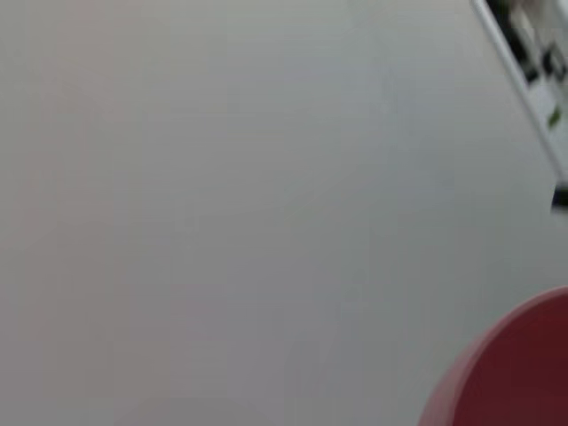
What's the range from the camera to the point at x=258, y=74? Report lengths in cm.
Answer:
65.9 centimeters
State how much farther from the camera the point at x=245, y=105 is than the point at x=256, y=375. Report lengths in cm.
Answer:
13.0 centimeters
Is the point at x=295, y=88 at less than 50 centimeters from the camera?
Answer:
no
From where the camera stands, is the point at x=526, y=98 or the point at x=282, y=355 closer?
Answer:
the point at x=282, y=355
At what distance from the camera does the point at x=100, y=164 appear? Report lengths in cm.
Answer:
47.7 centimeters
